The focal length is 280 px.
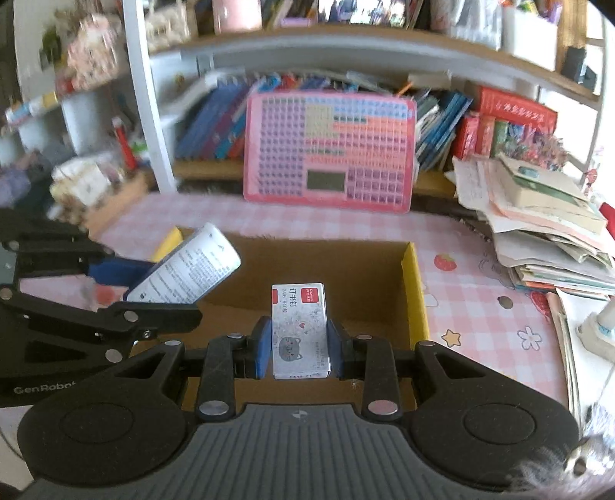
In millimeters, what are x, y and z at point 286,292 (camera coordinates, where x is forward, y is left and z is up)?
(156, 6, -20)

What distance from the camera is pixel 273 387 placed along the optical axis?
10.59 inches

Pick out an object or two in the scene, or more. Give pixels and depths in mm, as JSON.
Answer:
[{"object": "bottle", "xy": [188, 267], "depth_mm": 153}, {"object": "pink keyboard toy", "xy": [330, 150], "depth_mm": 496}, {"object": "cardboard box", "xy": [357, 269], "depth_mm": 279}, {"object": "pink checked cloth", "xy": [480, 308], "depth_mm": 328}]

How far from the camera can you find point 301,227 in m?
0.482

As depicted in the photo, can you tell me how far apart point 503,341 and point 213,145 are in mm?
672

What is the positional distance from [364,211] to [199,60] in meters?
0.635

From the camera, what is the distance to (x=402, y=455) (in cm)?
4.0

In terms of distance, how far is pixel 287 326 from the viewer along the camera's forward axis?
0.144 m

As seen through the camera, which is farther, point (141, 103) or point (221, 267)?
point (141, 103)

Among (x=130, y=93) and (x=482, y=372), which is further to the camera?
(x=130, y=93)

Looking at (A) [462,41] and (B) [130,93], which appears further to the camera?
(B) [130,93]

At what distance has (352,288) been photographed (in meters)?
0.296

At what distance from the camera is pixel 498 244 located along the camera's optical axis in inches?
13.72

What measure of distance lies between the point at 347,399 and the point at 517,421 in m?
0.239

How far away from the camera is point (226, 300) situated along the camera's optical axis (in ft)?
1.138

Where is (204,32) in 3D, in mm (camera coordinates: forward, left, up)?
(428, 187, 453)

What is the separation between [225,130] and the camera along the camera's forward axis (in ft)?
1.926

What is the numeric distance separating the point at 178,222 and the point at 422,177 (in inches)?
19.33
